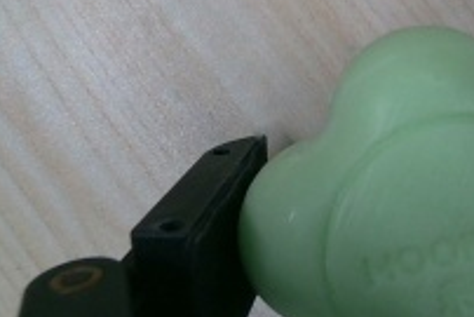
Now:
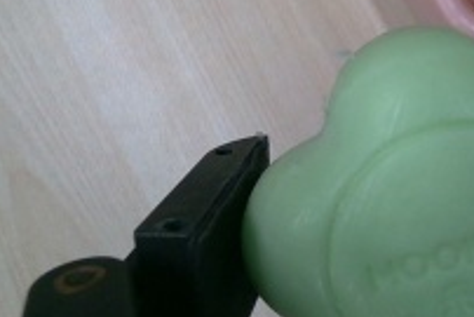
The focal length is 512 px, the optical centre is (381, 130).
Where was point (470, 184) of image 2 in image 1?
moved
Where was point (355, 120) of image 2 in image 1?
moved
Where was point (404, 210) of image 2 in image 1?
moved
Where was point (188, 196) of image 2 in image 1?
on the gripper
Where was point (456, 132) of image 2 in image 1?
moved
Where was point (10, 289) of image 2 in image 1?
out of view
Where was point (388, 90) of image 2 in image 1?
moved
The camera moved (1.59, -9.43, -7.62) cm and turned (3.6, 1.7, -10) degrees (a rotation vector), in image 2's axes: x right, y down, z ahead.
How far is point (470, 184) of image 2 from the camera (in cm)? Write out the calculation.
Match in image 1: it moved, so can't triangulate
Depth by eye ≈ 6.4 cm
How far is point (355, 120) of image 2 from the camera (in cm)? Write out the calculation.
Match in image 1: it moved, so can't triangulate
Depth by eye ≈ 6.8 cm
